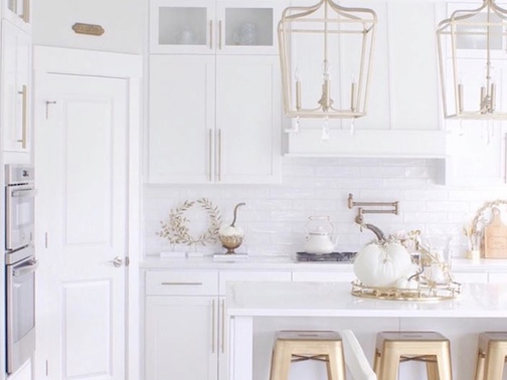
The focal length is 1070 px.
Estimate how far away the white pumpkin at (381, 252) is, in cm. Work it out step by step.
Edges: (369, 223), (369, 289)
True span: about 28.8 cm
Span in pixels = 289 - 223 = 66 px
Depth = focal length * true span / span in pixels = 1070 * 28.8 / 66 = 466.9 cm
